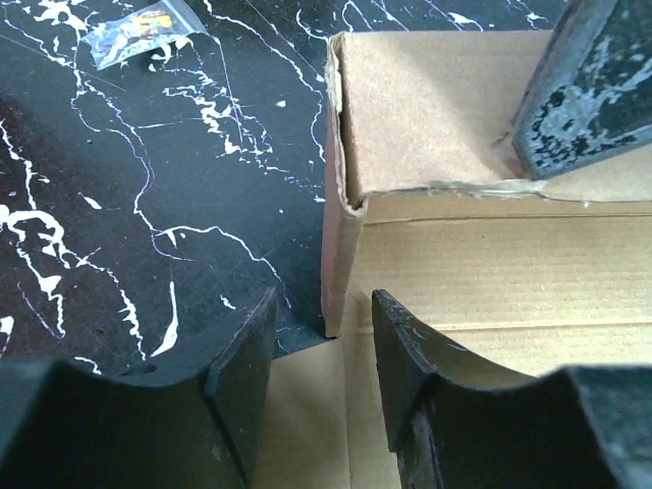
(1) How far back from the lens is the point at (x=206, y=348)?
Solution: 8.9 cm
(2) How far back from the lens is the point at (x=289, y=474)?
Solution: 13.5 cm
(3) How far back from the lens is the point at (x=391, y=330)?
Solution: 10.1 cm
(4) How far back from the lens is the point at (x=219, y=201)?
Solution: 18.1 cm
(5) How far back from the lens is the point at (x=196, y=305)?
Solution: 16.1 cm
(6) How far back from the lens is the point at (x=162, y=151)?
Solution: 19.2 cm
